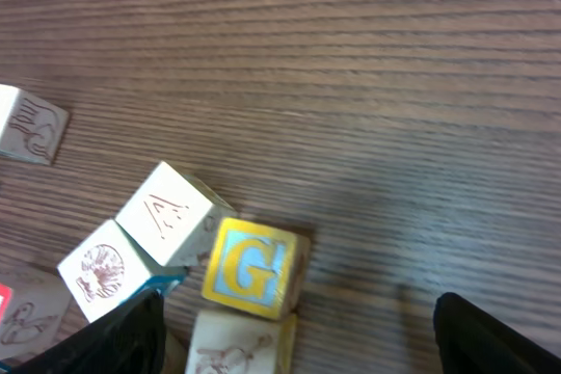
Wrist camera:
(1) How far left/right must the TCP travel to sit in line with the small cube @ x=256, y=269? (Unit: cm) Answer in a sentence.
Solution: That's 1.8cm left.
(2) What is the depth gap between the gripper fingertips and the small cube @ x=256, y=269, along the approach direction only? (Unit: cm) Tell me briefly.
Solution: 2.3cm from the fingertips.
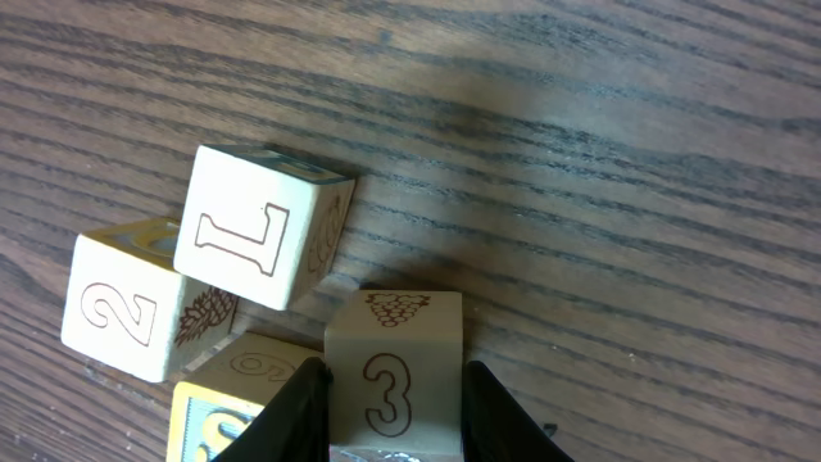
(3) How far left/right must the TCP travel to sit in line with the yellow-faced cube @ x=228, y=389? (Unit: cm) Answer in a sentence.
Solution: That's 4.3cm left.
